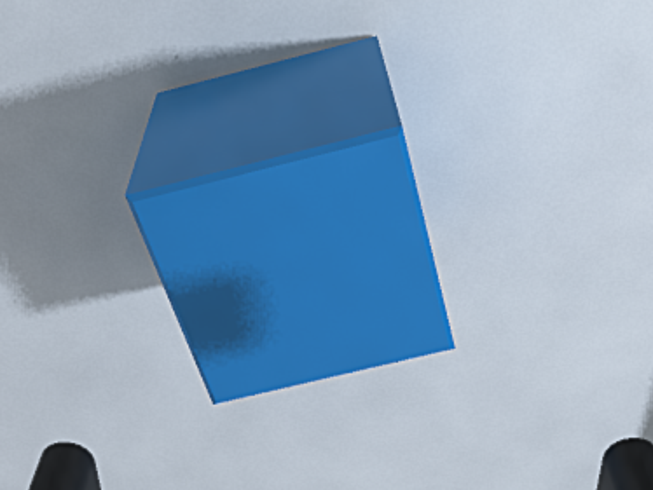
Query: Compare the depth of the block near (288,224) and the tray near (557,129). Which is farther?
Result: the tray
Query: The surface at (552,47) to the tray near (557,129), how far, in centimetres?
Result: ~2.1 centimetres
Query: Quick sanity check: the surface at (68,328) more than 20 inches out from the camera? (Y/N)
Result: N
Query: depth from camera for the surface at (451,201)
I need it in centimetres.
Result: ~22.8 centimetres
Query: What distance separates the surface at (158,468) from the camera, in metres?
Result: ~0.270 metres
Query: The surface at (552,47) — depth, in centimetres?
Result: ~20.8 centimetres
